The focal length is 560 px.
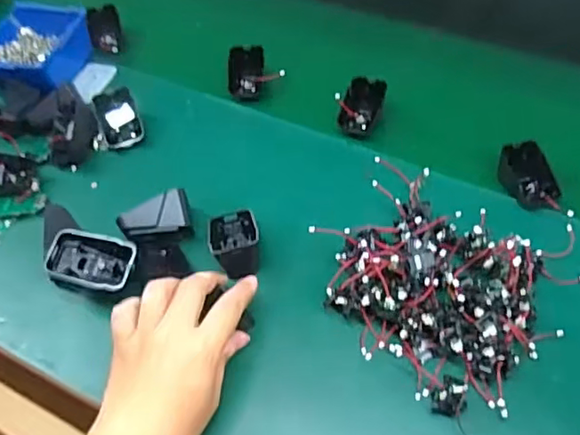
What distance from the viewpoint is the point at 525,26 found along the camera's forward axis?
1.076m

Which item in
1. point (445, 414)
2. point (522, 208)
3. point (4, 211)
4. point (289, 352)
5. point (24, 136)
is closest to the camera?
point (445, 414)

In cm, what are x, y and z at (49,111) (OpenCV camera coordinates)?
(-27.1, -12.2, 66.2)

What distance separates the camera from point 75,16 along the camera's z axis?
71.0 centimetres

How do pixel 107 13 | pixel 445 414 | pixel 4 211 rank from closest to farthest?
pixel 445 414 → pixel 4 211 → pixel 107 13

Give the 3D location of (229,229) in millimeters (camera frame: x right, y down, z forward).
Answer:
(-58, 12, 562)

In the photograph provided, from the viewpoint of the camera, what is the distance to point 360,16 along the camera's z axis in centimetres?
78.8

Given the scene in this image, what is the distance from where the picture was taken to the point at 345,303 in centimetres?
48.8

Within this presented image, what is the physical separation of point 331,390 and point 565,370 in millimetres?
192

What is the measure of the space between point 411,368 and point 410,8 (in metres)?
0.905

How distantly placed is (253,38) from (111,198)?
323 mm

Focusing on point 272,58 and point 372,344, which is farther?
point 272,58

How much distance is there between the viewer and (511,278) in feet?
1.549

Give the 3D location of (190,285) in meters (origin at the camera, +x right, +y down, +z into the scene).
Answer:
(-0.080, 0.056, 0.475)

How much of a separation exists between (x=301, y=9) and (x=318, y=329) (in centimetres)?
49.9

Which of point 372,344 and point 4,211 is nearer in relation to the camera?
point 372,344

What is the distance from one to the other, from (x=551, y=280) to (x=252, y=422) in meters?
0.289

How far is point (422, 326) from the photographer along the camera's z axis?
462 millimetres

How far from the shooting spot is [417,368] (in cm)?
45.8

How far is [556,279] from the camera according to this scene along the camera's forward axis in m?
0.490

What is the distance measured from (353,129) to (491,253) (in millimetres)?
222

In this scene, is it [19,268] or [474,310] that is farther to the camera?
[19,268]

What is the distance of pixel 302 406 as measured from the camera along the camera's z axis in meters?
0.462
